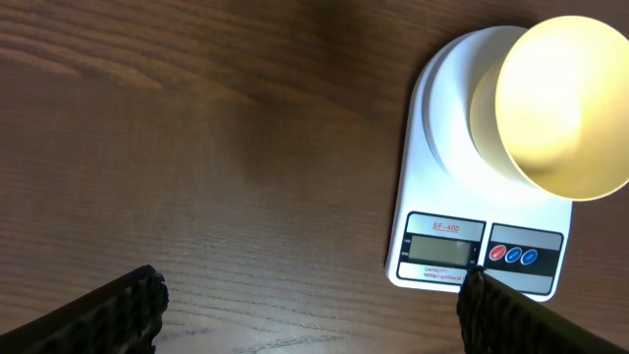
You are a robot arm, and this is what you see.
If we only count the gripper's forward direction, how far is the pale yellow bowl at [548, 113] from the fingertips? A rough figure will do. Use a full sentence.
Along where the gripper points, the separation between its tips and the pale yellow bowl at [548, 113] is 174mm.

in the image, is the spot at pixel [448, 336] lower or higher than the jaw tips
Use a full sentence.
In the image, the spot at pixel [448, 336] appears lower than the jaw tips.

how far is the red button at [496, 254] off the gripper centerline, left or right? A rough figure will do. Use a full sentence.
To line the gripper up with the red button at [496, 254], it needs to move 148mm right.

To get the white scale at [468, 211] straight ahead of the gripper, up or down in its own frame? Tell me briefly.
You'd move down.

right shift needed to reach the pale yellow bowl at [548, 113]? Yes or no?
yes

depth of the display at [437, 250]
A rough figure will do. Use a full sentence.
In camera coordinates, the display at [437, 250] has a depth of 254mm.

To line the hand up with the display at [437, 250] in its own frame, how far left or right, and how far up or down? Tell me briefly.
Move the gripper 97mm right and 92mm down.

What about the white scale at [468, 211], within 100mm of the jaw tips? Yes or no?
no

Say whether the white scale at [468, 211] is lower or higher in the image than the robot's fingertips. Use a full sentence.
In the image, the white scale at [468, 211] appears higher than the robot's fingertips.

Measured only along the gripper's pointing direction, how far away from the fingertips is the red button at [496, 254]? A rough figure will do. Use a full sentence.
The approach-axis offset between the TCP and the red button at [496, 254] is 136mm.

